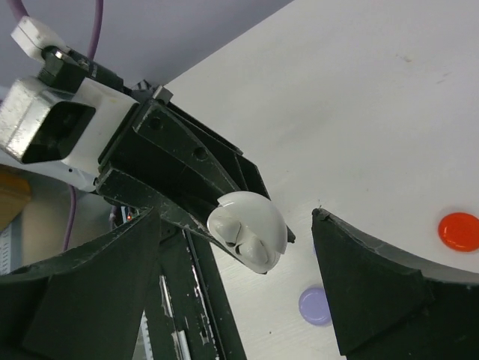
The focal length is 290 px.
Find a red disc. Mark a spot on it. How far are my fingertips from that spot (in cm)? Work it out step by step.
Where the fingertips would meet: pixel (235, 214), depth: about 14.9 cm
Red disc: pixel (458, 229), depth: about 36.0 cm
Forward = object depth - fingertip depth = 36.0 - 14.9 = 21.1 cm
Right of the fingertips: about 27.5 cm
Down from the fingertips: about 4.3 cm
Straight-line distance = sqrt(forward^2 + right^2 + down^2) = sqrt(21.1^2 + 27.5^2 + 4.3^2) = 34.9 cm
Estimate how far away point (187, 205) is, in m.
0.201
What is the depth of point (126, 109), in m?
0.189
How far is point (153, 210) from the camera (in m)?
0.140
